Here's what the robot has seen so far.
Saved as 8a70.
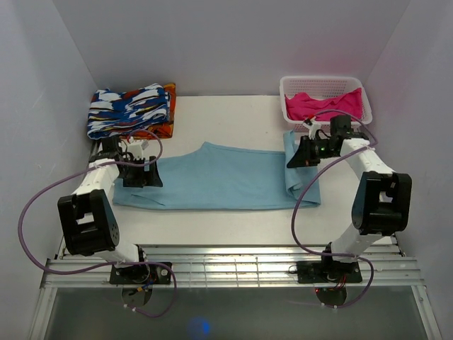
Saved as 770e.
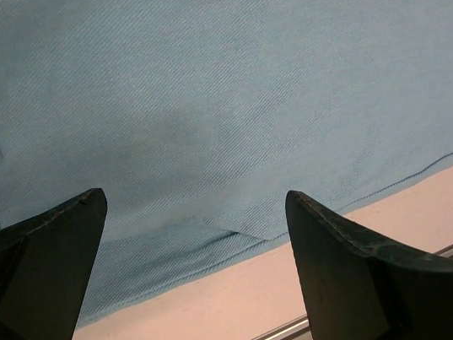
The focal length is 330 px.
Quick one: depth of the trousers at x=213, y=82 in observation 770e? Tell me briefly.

It's roughly 0.176 m from the lens.

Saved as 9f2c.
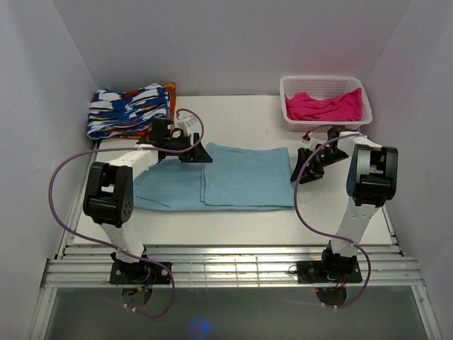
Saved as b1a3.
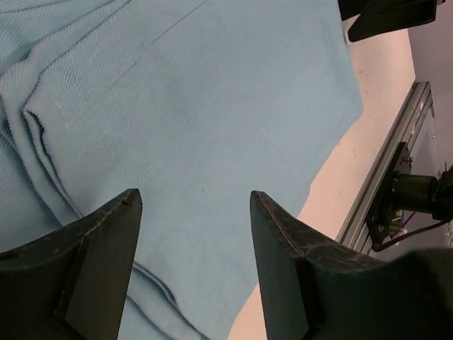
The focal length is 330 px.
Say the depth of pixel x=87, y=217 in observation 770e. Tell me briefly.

Roughly 0.127 m from the viewpoint.

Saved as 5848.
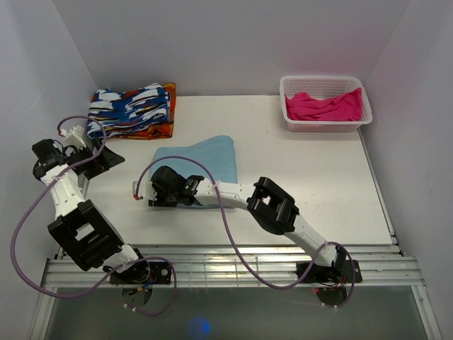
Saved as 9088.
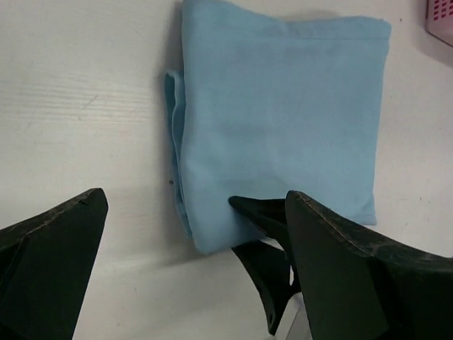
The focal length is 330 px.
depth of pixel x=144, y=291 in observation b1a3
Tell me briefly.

About 0.234 m.

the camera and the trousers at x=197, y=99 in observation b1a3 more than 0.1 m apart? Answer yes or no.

yes

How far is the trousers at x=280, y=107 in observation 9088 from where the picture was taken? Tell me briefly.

Somewhere near 0.369 m.

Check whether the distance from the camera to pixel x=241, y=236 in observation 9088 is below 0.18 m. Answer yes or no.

no

